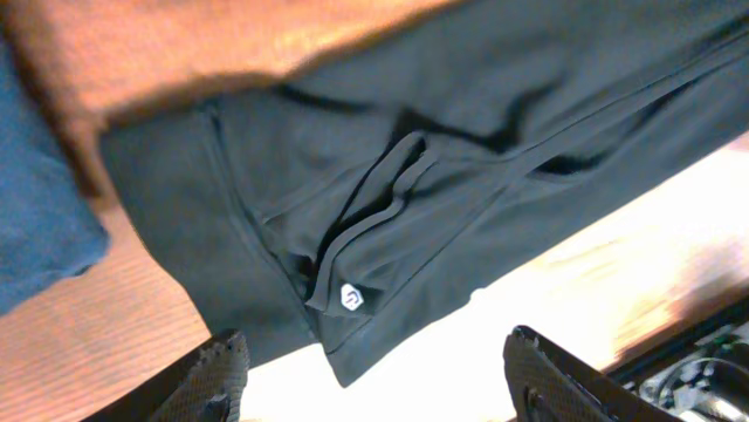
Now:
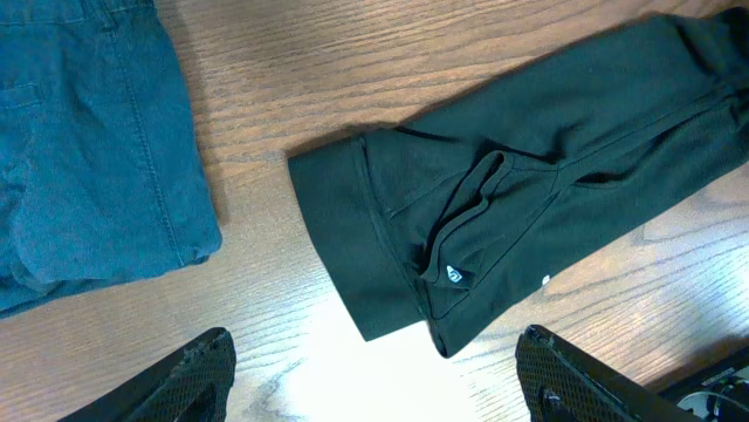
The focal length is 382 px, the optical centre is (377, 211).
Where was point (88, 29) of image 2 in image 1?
out of view
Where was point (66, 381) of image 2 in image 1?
out of view
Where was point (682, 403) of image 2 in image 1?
[673, 366]
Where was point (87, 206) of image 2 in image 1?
out of view
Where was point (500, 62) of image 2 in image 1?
out of view
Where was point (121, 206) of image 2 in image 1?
out of view
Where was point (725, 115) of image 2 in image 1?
out of view
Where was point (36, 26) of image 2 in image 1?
out of view
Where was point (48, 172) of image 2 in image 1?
out of view
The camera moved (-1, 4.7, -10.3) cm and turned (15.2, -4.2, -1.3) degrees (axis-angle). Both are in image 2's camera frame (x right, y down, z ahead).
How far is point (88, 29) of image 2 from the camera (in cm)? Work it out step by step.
Match in image 1: out of view, so can't triangulate
Depth by eye ~ 27.1 cm
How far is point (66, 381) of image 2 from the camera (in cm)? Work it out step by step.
Match in image 1: out of view, so can't triangulate
Depth by eye ~ 33.1 cm
